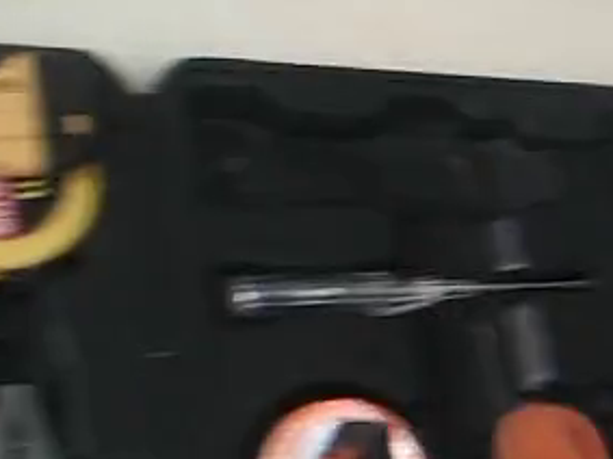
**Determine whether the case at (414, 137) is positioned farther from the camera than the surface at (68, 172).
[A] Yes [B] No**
A

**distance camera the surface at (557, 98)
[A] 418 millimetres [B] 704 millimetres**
A

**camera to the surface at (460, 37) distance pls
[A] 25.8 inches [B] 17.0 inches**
B

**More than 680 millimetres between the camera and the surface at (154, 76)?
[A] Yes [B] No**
B

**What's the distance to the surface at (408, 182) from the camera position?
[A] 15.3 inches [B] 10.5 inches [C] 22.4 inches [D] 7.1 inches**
A

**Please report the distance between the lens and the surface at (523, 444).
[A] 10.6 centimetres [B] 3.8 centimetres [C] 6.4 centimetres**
A

